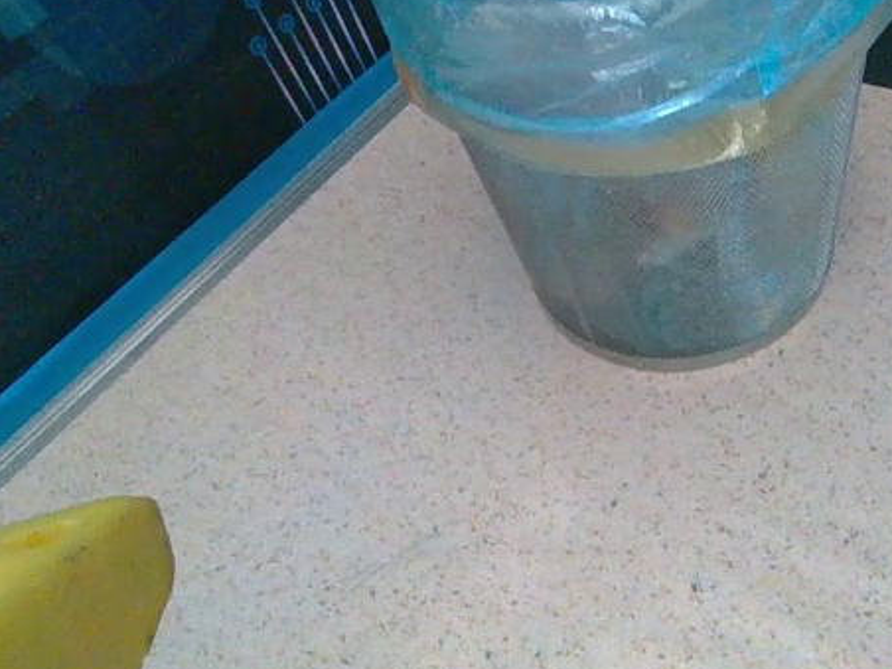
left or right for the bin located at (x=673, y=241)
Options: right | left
right

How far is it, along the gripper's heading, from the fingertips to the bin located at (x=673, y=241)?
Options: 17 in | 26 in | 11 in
11 in

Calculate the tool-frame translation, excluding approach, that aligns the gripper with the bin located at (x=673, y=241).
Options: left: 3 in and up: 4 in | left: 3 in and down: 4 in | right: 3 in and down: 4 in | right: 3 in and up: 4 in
right: 3 in and down: 4 in

